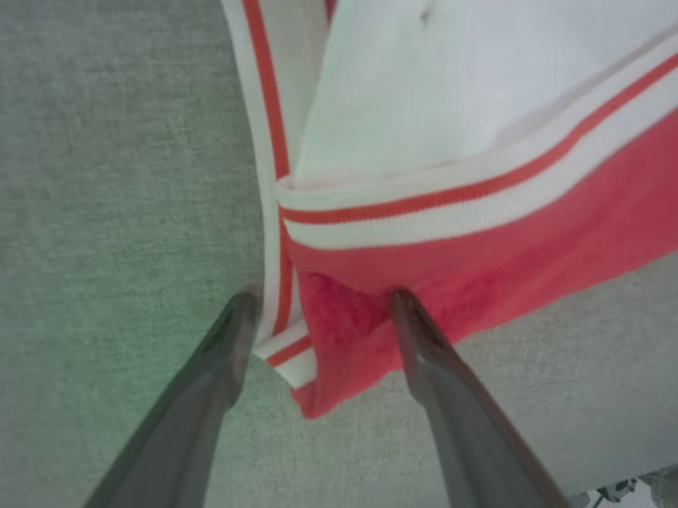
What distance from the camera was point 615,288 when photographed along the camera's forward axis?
0.424 ft

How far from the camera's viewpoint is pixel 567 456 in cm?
16.3

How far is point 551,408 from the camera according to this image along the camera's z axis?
0.147 m

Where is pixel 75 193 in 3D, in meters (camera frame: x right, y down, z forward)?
(-0.071, -0.016, 0.089)

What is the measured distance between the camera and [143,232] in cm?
9.5

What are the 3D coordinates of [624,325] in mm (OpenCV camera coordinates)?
(112, 28, 136)

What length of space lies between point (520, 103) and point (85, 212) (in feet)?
0.391

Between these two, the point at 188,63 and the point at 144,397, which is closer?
the point at 188,63

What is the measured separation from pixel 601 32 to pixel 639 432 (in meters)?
0.180

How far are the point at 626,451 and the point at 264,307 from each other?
0.194 m

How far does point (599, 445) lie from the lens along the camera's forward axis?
0.538 ft

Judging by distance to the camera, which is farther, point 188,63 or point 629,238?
point 629,238

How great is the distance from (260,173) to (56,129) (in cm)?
5.3

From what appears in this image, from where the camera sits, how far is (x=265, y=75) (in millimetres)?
81

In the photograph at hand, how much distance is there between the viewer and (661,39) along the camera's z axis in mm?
93

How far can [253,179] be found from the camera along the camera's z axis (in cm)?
9.5

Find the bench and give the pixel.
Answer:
[6,317]
